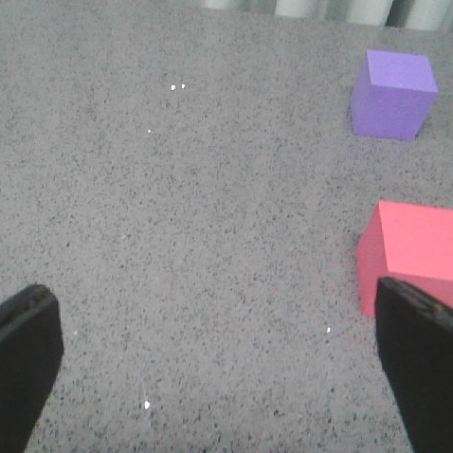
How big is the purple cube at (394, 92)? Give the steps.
Actual span ≈ 8.1 cm
Edges: (389, 137), (399, 53)
Span in pixels = √((399 - 389)² + (137 - 53)²) = 85 px
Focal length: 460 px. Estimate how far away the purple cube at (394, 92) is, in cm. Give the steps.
Depth = focal length × actual span / span in pixels = 460 × 8.1 / 85 = 43.8 cm
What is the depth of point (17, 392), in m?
0.08
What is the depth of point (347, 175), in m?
0.43
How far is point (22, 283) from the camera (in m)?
0.34
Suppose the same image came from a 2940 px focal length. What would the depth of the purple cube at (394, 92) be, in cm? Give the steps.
Depth = focal length × actual span / span in pixels = 2940 × 8.1 / 85 = 280.2 cm
